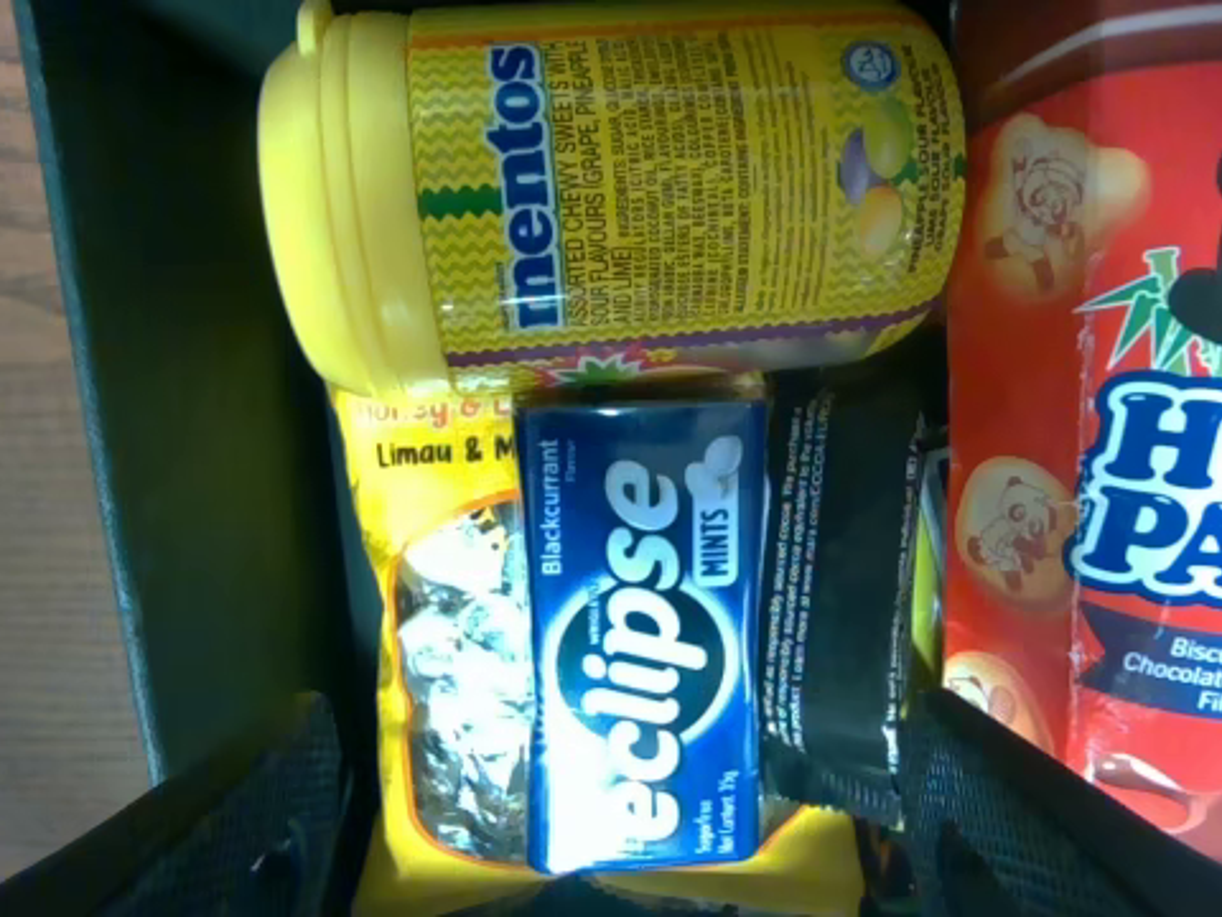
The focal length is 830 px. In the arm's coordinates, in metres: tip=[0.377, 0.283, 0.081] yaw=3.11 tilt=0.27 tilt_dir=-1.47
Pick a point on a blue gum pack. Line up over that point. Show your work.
Blue gum pack: at (647, 469)
Spot straight below the gripper: (616, 644)
Offset right in the image: about 0.005 m
Offset up in the image: about 0.027 m
Image right, in the arm's axes = (cos(yaw), sin(yaw)) = (cos(3.11), sin(3.11)) = (-1.000, 0.032)
Image up, in the arm's axes = (-sin(yaw), cos(yaw)) = (-0.032, -1.000)
Move = offset right * image right + offset up * image up = 0.005 * (-1.000, 0.032) + 0.027 * (-0.032, -1.000) = (-0.006, -0.027) m
Goal = tip + move = (0.377, 0.283) + (-0.006, -0.027) = (0.371, 0.256) m
Length of the move = sqrt((-0.006)^2 + (-0.027)^2) = 0.028 m
Already lined up (within 0.02 m)? 0.028 >= 0.02, so no
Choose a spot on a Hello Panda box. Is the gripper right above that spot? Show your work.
Hello Panda box: at (1190, 587)
Spot straight below the gripper: (616, 644)
Offset right in the image: about 0.070 m
Offset up in the image: about 0.018 m
Image right, in the arm's axes = (cos(yaw), sin(yaw)) = (cos(3.11), sin(3.11)) = (-1.000, 0.032)
Image up, in the arm's axes = (-sin(yaw), cos(yaw)) = (-0.032, -1.000)
Move = offset right * image right + offset up * image up = 0.070 * (-1.000, 0.032) + 0.018 * (-0.032, -1.000) = (-0.071, -0.016) m
Goal = tip + move = (0.377, 0.283) + (-0.071, -0.016) = (0.306, 0.267) m
Length of the move = sqrt((-0.071)^2 + (-0.016)^2) = 0.073 m
Lined up (within 0.02 m)? 0.073 >= 0.02, so no
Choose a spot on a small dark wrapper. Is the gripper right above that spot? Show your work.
Small dark wrapper: at (851, 411)
Spot straight below the gripper: (616, 644)
Offset right in the image: about 0.037 m
Offset up in the image: about 0.035 m
Image right, in the arm's axes = (cos(yaw), sin(yaw)) = (cos(3.11), sin(3.11)) = (-1.000, 0.032)
Image up, in the arm's axes = (-sin(yaw), cos(yaw)) = (-0.032, -1.000)
Move = offset right * image right + offset up * image up = 0.037 * (-1.000, 0.032) + 0.035 * (-0.032, -1.000) = (-0.038, -0.034) m
Goal = tip + move = (0.377, 0.283) + (-0.038, -0.034) = (0.339, 0.249) m
Length of the move = sqrt((-0.038)^2 + (-0.034)^2) = 0.051 m
Lined up (within 0.02 m)? 0.051 >= 0.02, so no
